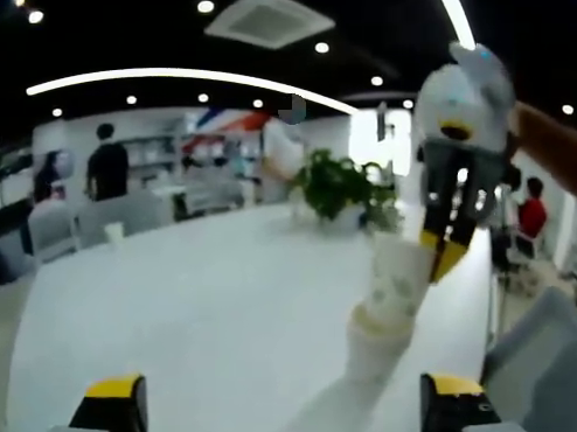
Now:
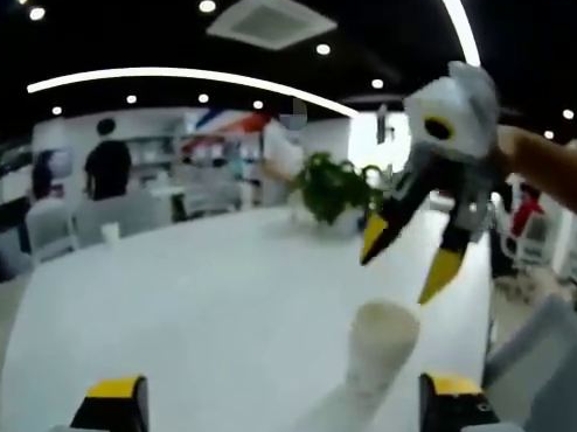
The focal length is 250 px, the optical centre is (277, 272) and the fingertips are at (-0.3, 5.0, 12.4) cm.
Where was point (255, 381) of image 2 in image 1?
[257, 376]
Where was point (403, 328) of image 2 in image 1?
[401, 320]
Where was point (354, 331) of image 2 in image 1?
[353, 323]
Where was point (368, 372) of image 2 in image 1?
[367, 364]
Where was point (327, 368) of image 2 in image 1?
[328, 363]
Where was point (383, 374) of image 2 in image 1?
[382, 365]
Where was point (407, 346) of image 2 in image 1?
[405, 338]
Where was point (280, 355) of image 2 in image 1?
[282, 350]
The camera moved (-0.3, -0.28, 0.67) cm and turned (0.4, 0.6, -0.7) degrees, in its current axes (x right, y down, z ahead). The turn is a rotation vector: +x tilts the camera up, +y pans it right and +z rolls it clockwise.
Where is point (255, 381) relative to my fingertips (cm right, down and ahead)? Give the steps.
In image 1: (257, 376)
Lens distortion: small
Without the rotation = (257, 376) rotated by (-0.4, -0.6, 0.7) degrees = (253, 378)
Disparity in y = 378 - 381 = -3 px, too small to triangulate
Depth ~ 30.1 cm
Right of the camera ~ -2.9 cm
Down from the camera ~ 14.1 cm
From the fingertips = (right, down, depth) - fingertips = (-2.9, 14.1, 30.1) - (-0.3, 5.0, 12.4) = (-2.6, 9.1, 17.7) cm
Between the fingers? no
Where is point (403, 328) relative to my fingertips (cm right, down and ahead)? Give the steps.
In image 1: (401, 320)
Lens distortion: too large to triangulate
Depth ~ 22.8 cm
Right of the camera ~ 12.9 cm
Down from the camera ~ 5.8 cm
From the fingertips = (right, down, depth) - fingertips = (12.9, 5.8, 22.8) - (-0.3, 5.0, 12.4) = (13.2, 0.8, 10.4) cm
Between the fingers? no
